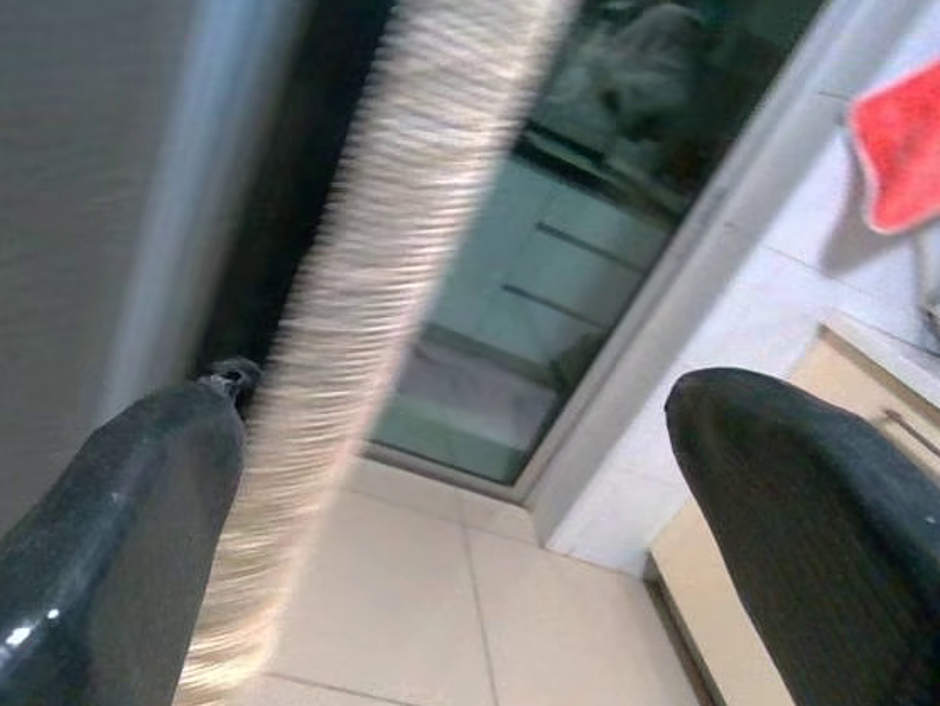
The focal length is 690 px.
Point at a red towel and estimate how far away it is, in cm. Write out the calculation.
Position in the image: (896, 119)
Edges: (895, 83), (895, 232)
Size in the image = 232 − 83 = 149 px
Actual size ≈ 20.9 cm
Depth = focal length × actual size ÷ size in the image = 690 × 20.9 ÷ 149 = 96.8 cm
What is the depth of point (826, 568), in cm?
6.7
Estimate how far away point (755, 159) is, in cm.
109.7
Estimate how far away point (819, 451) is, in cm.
7.0
